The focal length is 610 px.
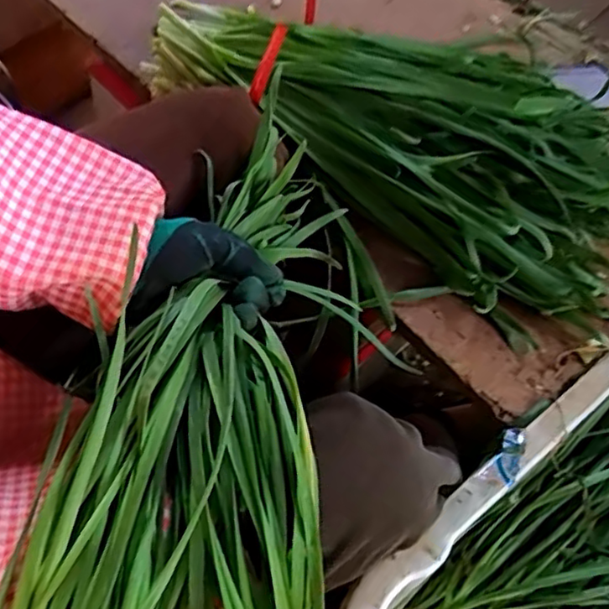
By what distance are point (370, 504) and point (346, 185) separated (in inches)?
11.02

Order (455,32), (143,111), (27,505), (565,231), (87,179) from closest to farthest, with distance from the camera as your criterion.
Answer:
1. (27,505)
2. (87,179)
3. (143,111)
4. (565,231)
5. (455,32)

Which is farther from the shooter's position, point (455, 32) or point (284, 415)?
point (455, 32)

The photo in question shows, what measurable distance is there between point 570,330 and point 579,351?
19 mm

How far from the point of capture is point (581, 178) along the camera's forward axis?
57.2cm

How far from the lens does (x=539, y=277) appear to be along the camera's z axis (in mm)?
537

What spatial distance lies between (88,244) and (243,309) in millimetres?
107

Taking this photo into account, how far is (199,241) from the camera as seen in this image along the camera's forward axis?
408mm

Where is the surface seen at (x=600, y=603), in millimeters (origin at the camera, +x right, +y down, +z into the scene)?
(241, 248, 509)

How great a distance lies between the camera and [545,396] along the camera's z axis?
19.48 inches

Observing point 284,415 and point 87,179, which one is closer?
point 284,415

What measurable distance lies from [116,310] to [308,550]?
0.618 ft

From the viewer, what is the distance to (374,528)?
0.349 m

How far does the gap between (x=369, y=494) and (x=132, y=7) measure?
0.648 m

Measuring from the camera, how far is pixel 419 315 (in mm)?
513

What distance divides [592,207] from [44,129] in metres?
0.441

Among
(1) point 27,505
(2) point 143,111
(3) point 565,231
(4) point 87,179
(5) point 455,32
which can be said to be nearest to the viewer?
(1) point 27,505

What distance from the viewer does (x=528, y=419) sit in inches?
18.67

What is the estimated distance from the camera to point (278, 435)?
1.163 ft

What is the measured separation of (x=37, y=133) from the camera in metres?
0.392

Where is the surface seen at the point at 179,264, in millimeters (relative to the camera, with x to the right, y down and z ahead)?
(-85, -25, 406)

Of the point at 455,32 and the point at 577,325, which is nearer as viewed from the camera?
the point at 577,325

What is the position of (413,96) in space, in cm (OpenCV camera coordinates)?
(9.0, -17.4, 56.0)
